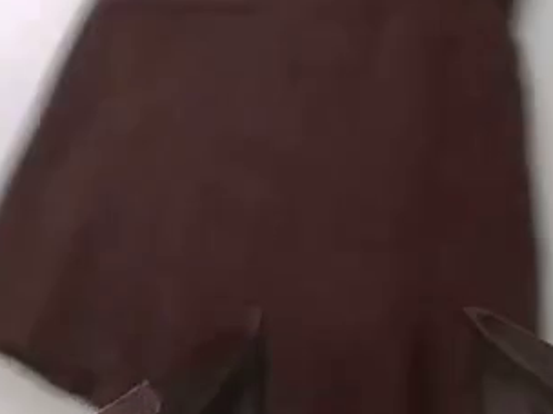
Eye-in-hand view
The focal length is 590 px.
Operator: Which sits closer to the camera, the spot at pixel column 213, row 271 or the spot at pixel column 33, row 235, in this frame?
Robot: the spot at pixel column 213, row 271
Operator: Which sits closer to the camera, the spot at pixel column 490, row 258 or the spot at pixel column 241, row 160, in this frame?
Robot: the spot at pixel column 490, row 258
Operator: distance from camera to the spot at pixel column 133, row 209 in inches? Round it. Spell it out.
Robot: eight inches
